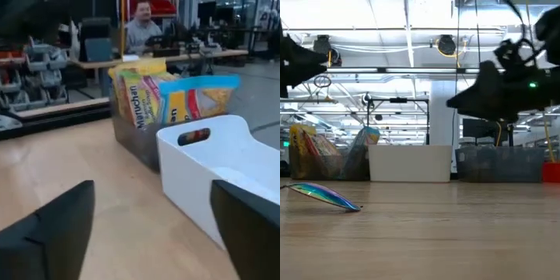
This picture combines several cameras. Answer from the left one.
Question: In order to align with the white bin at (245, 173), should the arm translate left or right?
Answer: right

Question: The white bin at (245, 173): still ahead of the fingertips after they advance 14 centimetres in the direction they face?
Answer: yep

